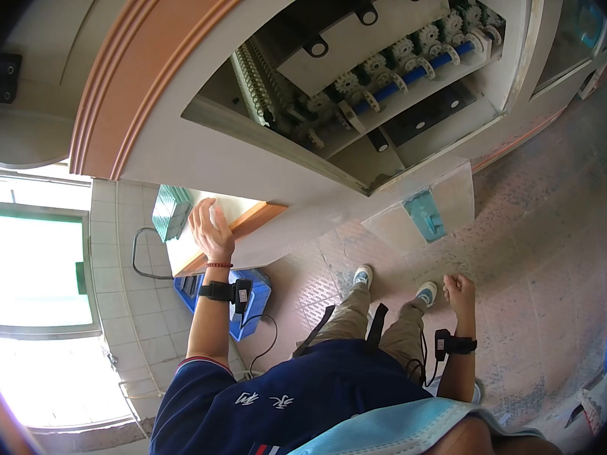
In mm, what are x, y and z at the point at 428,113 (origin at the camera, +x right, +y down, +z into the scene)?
(347, -317, 526)

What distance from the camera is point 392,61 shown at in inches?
14.16

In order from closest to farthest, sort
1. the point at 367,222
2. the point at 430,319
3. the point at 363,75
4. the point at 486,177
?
the point at 363,75, the point at 367,222, the point at 486,177, the point at 430,319

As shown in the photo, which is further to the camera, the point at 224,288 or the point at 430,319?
the point at 430,319

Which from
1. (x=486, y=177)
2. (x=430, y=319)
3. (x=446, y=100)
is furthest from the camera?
(x=430, y=319)

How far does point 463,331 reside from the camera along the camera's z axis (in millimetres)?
360

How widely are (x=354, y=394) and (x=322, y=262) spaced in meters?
1.29

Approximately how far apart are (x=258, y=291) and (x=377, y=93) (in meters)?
1.33

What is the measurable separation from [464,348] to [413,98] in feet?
1.72

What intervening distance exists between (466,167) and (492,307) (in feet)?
2.77

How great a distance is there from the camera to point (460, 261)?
102.7 centimetres

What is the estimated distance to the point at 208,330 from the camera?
36.9 cm

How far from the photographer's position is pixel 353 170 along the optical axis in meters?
0.62

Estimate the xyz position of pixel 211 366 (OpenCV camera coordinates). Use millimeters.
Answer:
(-143, 213, 292)

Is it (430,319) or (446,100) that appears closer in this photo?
(446,100)

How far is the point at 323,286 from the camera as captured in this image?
147.8cm

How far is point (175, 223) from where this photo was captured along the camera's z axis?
0.51 meters

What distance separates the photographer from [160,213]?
0.52 m

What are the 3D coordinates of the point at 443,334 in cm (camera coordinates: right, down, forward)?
(29.6, 23.4, 39.5)

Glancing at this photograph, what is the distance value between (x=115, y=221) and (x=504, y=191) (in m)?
2.78

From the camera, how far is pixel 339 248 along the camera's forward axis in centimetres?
141.3

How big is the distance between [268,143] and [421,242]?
111.7 centimetres

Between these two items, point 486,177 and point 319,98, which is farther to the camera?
point 486,177
